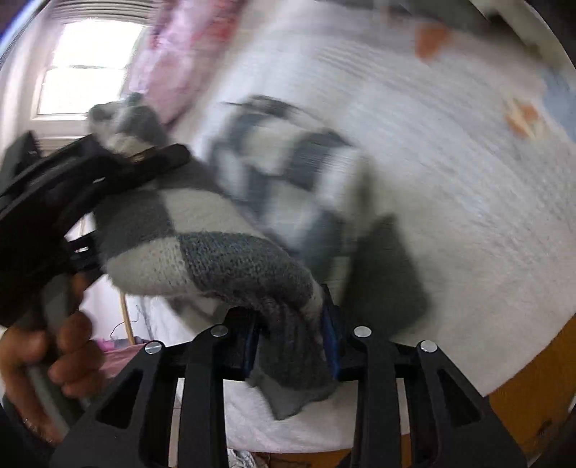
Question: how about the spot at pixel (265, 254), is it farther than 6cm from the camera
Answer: Yes

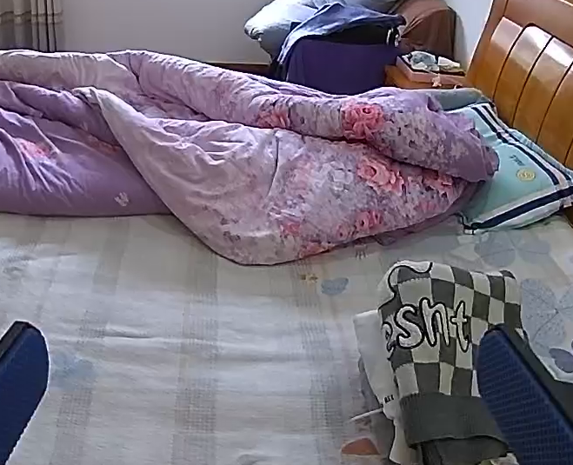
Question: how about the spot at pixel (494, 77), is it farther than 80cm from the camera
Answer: Yes

